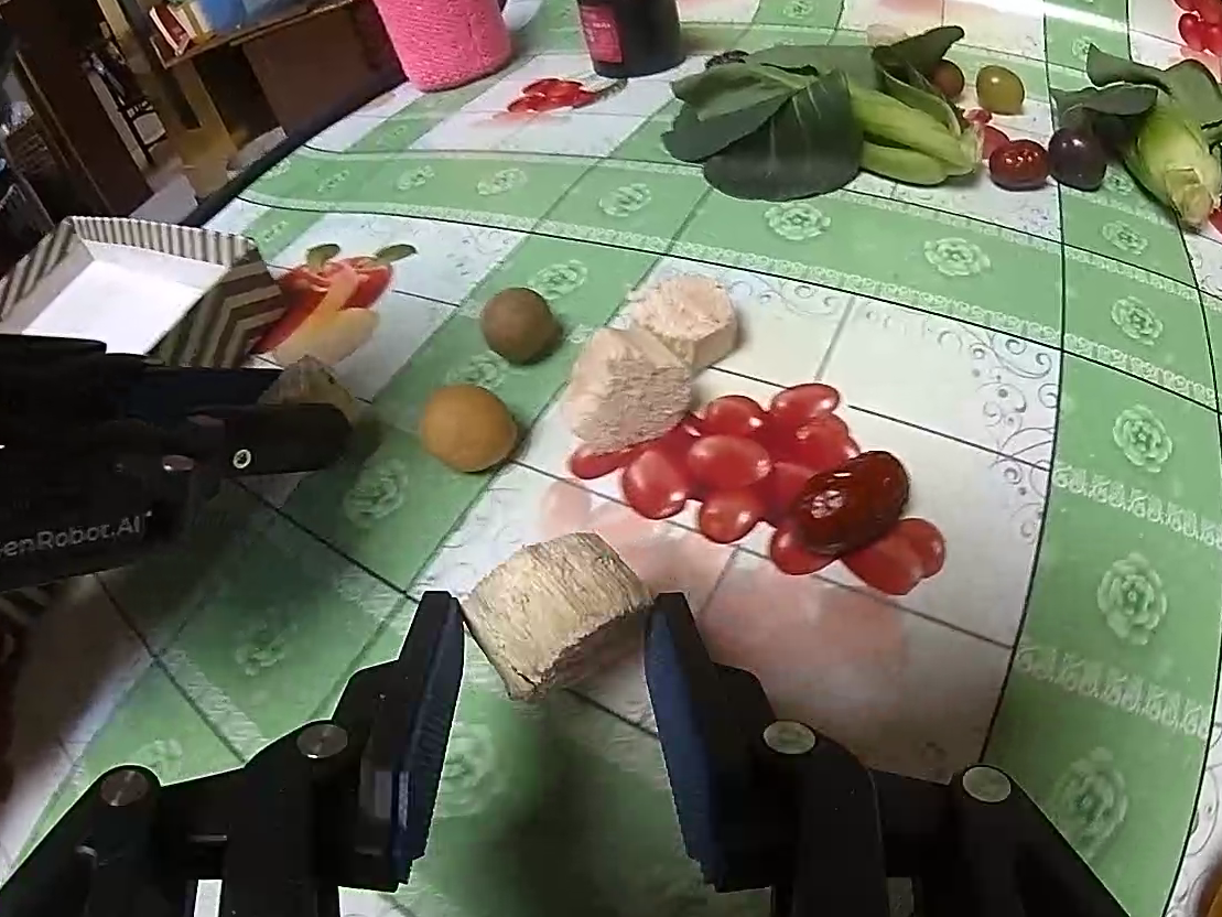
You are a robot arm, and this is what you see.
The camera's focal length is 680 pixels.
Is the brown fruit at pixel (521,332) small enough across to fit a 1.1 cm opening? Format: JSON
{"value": false}

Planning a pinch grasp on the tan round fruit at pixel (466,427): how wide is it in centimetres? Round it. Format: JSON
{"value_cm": 3}

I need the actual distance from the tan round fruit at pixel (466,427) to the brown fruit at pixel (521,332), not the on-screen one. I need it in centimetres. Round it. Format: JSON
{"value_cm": 4}

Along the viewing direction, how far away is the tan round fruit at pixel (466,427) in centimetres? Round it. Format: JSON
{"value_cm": 17}

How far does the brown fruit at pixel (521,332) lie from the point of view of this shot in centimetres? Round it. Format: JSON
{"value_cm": 20}

